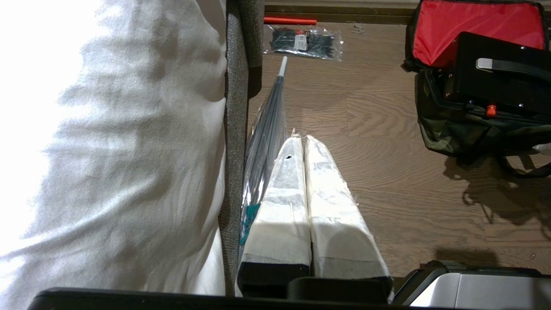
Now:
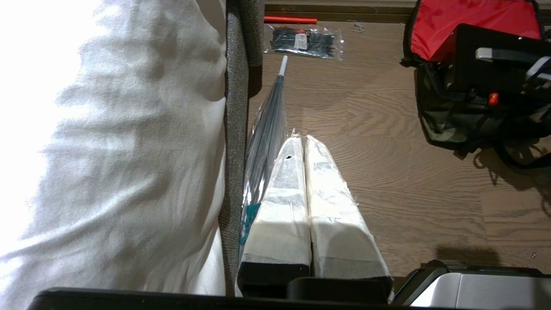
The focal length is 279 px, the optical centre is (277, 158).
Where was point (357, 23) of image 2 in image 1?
[356, 24]
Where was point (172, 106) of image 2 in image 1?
[173, 106]
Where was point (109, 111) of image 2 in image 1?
[111, 111]
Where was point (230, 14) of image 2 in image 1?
[230, 15]
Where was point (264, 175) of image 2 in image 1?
[263, 175]
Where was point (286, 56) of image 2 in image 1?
[285, 57]
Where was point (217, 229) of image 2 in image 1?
[217, 229]
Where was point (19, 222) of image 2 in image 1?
[21, 221]
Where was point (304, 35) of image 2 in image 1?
[303, 36]
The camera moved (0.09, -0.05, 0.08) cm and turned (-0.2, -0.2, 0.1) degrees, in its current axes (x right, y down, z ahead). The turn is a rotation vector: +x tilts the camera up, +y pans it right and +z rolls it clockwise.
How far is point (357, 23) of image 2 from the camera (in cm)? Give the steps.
In image 1: (356, 24)
Lens distortion: small
With the camera's turn undone = (356, 24) rotated by (0.2, 0.2, -0.1) degrees = (357, 23)
Disparity in x = 357 - 357 = 0 px, too small to triangulate
Estimated depth ~ 83.1 cm
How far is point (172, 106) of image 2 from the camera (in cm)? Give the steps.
In image 1: (173, 106)
Lens distortion: small
With the camera's turn undone = (173, 106) rotated by (0.2, 0.2, -0.1) degrees = (174, 105)
Disparity in x = 174 - 172 = 2 px, too small to triangulate
Estimated depth ~ 20.2 cm
